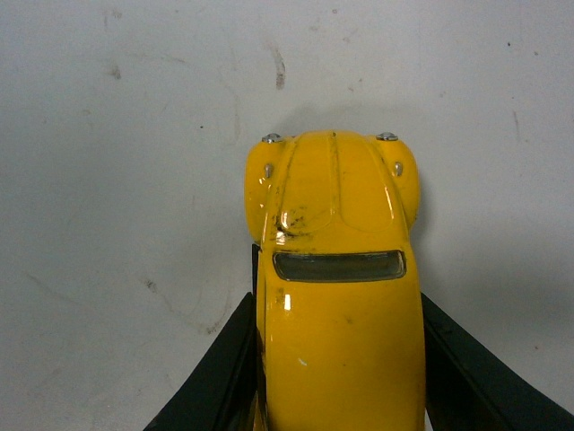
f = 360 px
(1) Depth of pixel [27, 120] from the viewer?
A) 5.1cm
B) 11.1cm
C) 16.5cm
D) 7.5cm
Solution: B) 11.1cm
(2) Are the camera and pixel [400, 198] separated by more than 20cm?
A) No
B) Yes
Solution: A) No
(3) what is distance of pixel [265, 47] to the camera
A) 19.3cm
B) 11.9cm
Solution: B) 11.9cm
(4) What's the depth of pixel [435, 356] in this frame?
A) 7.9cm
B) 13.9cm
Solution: A) 7.9cm
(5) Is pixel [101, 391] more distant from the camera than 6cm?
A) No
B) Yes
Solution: B) Yes
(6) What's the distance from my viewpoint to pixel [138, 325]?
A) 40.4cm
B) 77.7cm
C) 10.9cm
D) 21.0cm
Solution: C) 10.9cm
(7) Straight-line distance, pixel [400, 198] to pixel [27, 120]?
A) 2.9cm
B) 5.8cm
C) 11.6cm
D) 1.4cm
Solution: C) 11.6cm
